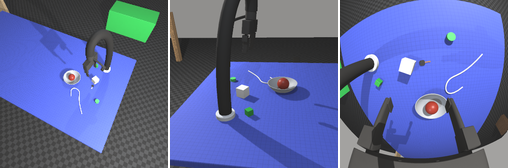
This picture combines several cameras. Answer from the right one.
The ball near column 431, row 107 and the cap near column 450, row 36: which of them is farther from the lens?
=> ball
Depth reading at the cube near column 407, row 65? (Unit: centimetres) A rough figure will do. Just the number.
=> 29
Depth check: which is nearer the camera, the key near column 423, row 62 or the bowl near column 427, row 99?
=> key
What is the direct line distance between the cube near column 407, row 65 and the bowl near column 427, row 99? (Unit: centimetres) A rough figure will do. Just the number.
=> 21
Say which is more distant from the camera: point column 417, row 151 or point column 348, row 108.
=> point column 348, row 108
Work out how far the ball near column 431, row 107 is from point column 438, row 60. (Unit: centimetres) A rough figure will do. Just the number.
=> 21
